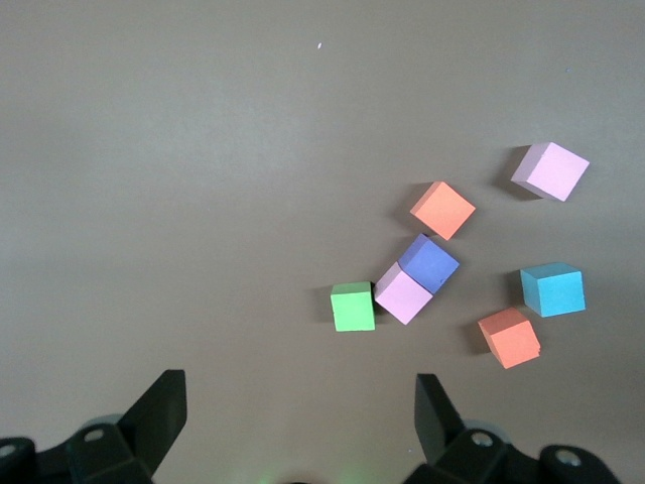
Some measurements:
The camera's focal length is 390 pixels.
The orange block at (441, 209) width (cm)?
Answer: Probably around 6.6 cm.
How far back from the lens is the light blue cube at (554, 289) (cm)?
Answer: Roughly 55.6 cm.
